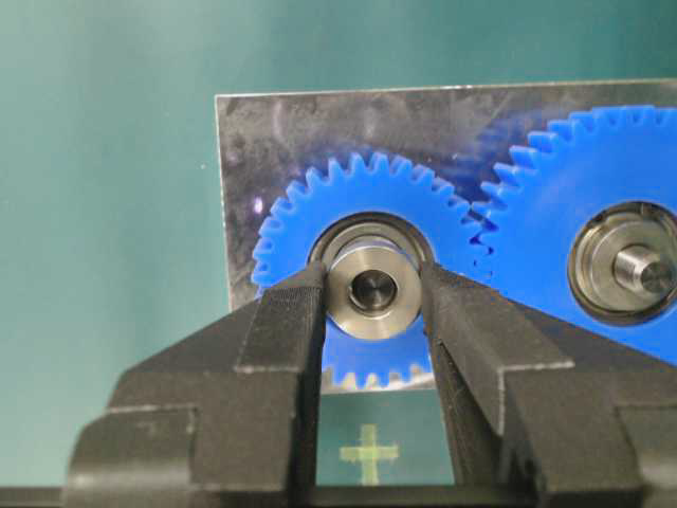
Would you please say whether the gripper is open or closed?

The gripper is closed on a part, with a gap left between its jaws.

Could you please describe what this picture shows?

Dark gripper jaws hold a round metal part over one of two meshed blue gears, which sit on a grey metal plate on a teal surface.

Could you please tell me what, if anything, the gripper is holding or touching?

The gripper is holding a round, silver metal part with a hole in its centre.

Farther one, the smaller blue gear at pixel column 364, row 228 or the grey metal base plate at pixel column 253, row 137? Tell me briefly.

Probably the grey metal base plate.

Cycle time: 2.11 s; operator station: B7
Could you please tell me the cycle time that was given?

2.11 s

